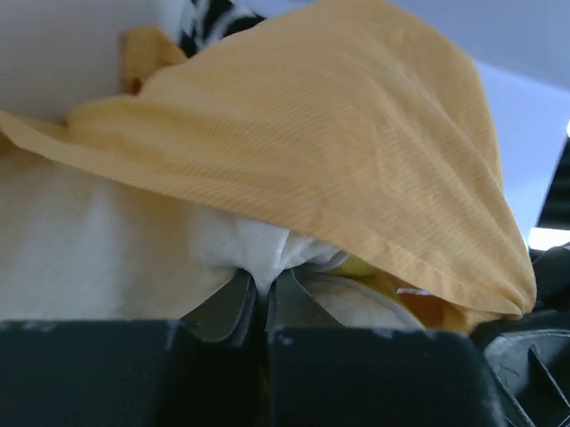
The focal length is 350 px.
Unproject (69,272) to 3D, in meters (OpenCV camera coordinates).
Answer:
(-0.107, 0.028, 0.174)

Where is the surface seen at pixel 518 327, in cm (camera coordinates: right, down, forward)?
(10.3, 4.8, 15.1)

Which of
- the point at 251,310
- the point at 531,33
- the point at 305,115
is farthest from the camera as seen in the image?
the point at 531,33

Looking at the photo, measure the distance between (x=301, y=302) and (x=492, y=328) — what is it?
10.6cm

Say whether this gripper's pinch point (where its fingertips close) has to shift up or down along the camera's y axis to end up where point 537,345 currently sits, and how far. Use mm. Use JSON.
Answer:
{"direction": "down", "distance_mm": 44}

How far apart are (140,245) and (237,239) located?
0.230ft

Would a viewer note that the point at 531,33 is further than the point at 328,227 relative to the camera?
Yes

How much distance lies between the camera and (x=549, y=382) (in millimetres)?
173

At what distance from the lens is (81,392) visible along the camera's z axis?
1.16 inches

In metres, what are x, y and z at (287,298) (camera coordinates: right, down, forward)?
(0.001, 0.021, 0.092)

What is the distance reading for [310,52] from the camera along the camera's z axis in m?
0.144

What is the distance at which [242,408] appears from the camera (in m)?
0.069

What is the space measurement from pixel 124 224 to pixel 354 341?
6.42 inches

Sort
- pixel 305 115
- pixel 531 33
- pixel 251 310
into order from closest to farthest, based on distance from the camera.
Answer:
pixel 251 310 < pixel 305 115 < pixel 531 33

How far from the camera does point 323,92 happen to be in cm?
13.5

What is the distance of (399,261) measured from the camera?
12.9 centimetres

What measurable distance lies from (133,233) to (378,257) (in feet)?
0.379

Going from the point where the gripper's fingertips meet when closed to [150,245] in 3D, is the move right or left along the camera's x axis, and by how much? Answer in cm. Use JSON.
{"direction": "left", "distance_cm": 5.8}

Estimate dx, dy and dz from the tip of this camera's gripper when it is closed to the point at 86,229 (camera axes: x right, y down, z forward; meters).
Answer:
(-0.094, -0.011, 0.026)

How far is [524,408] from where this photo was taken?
0.571 ft

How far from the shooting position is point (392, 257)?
5.03 inches

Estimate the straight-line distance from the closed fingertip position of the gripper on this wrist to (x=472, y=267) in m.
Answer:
0.088

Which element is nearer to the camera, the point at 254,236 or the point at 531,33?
the point at 254,236

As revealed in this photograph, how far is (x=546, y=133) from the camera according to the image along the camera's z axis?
34.66 inches

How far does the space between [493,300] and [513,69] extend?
3.076 feet
